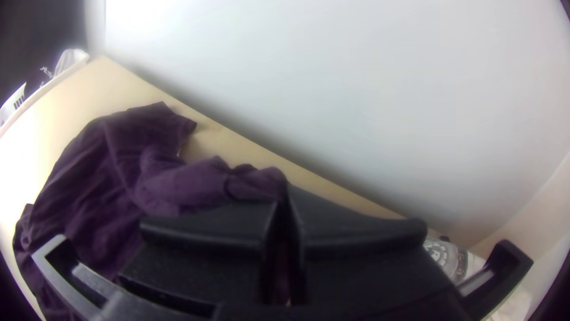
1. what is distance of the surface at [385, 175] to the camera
I'd say 16.7 in.
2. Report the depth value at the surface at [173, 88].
Depth: 21.8 in.
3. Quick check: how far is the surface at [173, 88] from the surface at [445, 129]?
Straight line: 28.2 in.
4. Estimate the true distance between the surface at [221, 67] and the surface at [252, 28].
~5.1 in
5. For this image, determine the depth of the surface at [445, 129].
12.2 in from the camera.
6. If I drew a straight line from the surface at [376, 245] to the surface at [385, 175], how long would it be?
That's roughly 17.6 in.
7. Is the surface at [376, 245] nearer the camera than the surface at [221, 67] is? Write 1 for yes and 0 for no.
1
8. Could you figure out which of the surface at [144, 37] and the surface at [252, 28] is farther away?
My answer is the surface at [144, 37].
